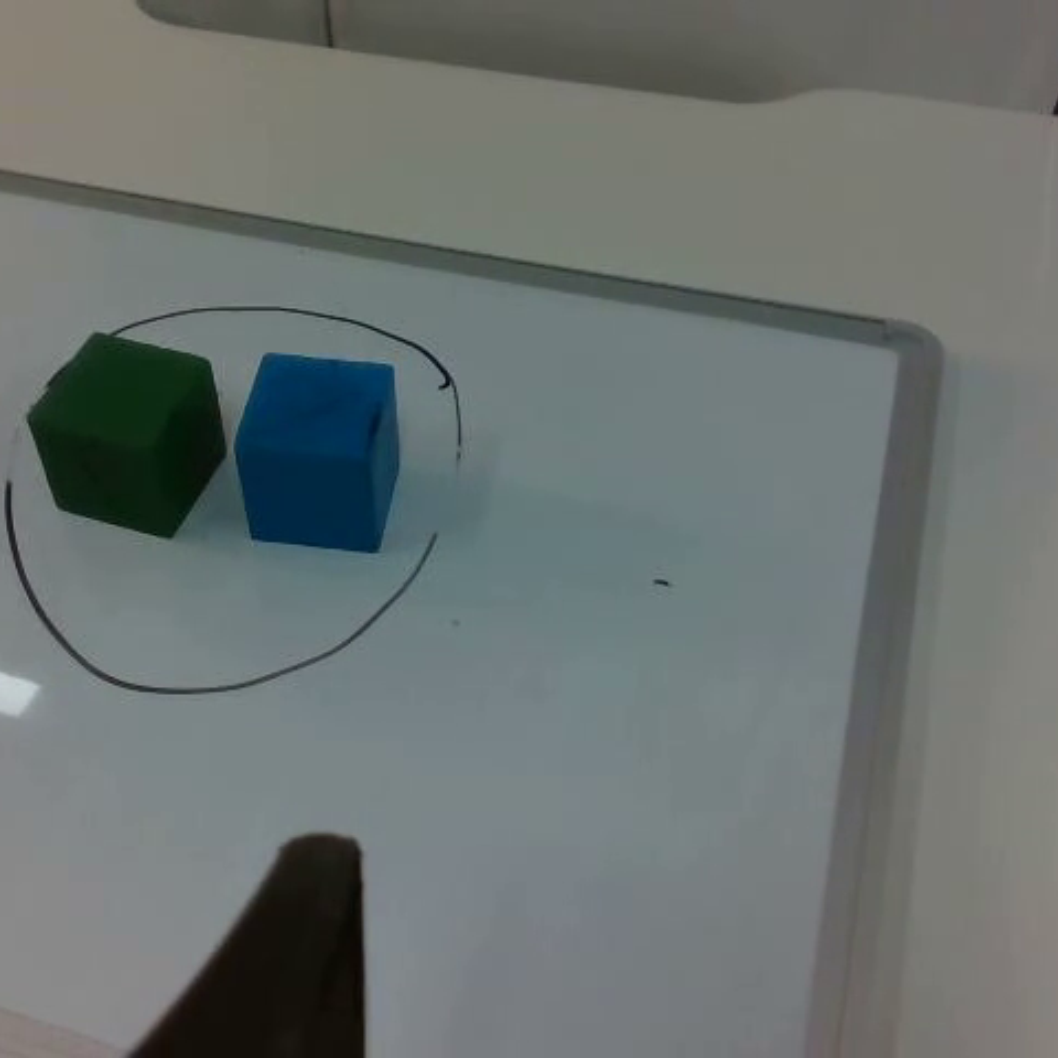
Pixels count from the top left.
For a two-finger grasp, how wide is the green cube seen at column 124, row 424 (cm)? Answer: 7.2cm
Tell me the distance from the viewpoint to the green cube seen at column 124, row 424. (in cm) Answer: 46.8cm
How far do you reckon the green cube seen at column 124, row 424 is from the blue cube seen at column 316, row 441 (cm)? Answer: 6.8cm
